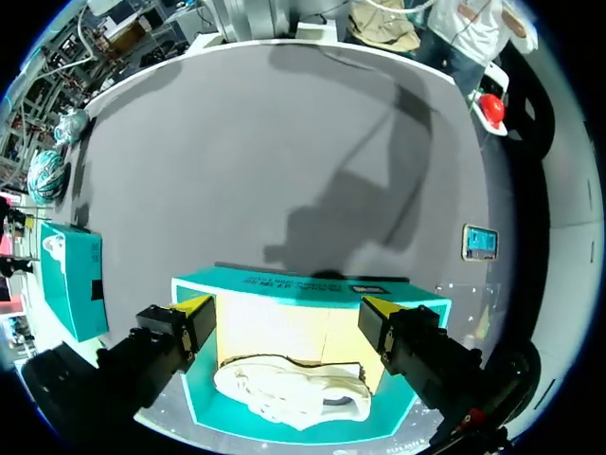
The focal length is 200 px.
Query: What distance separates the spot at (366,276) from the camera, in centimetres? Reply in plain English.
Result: The spot at (366,276) appears at a camera distance of 34 cm.
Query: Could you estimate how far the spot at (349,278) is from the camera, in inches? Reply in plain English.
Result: The distance between the lens and the spot at (349,278) is 14 in.
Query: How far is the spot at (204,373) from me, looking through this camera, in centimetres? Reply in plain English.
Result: The spot at (204,373) sits 26 cm from the camera.
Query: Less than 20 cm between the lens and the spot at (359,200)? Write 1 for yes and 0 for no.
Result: 0
